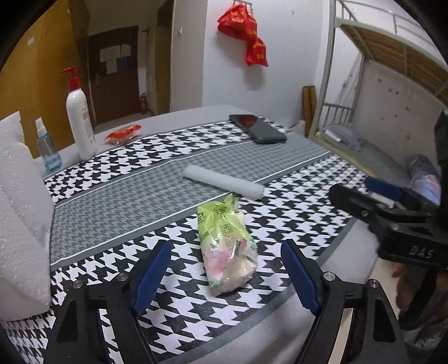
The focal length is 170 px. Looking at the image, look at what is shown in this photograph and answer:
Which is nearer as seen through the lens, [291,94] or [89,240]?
[89,240]

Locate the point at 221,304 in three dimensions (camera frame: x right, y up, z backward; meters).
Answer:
(-0.003, -0.086, -0.115)

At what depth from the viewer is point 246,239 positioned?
134 millimetres

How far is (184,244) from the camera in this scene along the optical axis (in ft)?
0.51

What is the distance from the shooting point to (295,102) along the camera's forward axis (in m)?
1.77

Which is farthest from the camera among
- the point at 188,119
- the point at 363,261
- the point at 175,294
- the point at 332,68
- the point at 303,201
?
the point at 332,68

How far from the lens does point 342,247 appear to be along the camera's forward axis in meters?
0.15

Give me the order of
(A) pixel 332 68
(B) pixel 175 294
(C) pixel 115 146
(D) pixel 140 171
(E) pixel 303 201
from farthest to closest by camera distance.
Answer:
(A) pixel 332 68 → (C) pixel 115 146 → (D) pixel 140 171 → (E) pixel 303 201 → (B) pixel 175 294

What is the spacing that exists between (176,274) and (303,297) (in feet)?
0.34

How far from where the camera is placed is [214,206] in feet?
0.47

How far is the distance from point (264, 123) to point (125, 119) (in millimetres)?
3503

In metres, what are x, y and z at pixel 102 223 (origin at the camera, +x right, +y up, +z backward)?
(-0.144, -0.033, -0.161)

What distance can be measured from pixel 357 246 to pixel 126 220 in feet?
0.89

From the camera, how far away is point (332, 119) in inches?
53.07

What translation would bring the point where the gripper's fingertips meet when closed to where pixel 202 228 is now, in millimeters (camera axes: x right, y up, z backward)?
(-18, 9, 0)

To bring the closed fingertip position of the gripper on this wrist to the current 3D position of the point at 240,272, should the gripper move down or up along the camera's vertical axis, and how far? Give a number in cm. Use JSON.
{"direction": "down", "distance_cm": 2.1}

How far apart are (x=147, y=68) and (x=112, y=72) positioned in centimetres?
75.7

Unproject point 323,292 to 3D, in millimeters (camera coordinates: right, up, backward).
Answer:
(45, -45, -61)

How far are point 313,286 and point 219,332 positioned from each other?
0.08m

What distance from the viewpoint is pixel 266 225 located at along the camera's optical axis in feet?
0.58

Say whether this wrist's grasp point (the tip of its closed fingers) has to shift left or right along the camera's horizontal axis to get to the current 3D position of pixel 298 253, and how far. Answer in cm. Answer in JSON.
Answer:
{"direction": "right", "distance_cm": 4.3}

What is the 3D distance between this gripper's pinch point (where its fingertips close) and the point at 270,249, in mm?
54

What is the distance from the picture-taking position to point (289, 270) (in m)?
0.10

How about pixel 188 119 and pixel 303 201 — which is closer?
pixel 303 201

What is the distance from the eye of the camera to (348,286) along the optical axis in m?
0.06

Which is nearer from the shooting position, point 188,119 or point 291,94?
point 188,119

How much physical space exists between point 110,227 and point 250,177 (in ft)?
0.63
